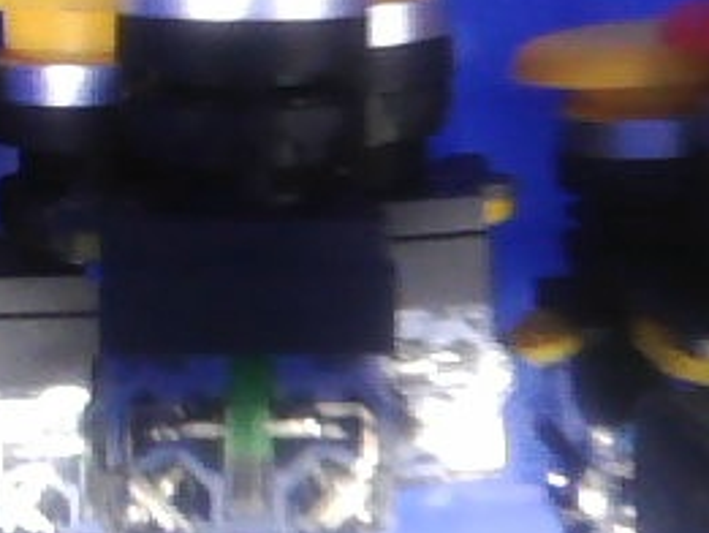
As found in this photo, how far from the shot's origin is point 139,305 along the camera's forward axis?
14.3cm

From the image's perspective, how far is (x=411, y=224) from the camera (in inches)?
6.82

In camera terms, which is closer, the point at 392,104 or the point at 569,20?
the point at 392,104

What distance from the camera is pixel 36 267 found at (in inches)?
6.77

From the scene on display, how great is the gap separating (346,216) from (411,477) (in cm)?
5.0

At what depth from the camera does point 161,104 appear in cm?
14.2

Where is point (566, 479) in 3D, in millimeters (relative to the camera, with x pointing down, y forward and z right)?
(30, 195, 30)

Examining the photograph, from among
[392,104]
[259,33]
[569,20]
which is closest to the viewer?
[259,33]

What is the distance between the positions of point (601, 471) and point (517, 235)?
0.039 meters

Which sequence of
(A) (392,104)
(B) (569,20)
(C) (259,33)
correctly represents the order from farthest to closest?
(B) (569,20)
(A) (392,104)
(C) (259,33)

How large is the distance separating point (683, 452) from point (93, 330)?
0.088 metres

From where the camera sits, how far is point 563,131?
0.182 m

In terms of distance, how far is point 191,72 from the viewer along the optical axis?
140 millimetres

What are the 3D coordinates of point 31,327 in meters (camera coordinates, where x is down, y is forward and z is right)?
(0.008, 0.171, -0.042)

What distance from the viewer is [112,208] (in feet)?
0.479

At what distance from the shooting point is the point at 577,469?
0.190 meters

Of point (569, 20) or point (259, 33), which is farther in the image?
point (569, 20)

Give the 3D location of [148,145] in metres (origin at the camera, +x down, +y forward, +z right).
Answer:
(-0.013, 0.144, -0.023)

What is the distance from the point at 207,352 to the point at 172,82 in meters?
0.029

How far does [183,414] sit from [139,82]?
3.7 centimetres

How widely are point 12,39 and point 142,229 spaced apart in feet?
0.134

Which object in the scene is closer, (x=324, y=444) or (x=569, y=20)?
(x=324, y=444)

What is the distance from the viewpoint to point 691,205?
16.5cm
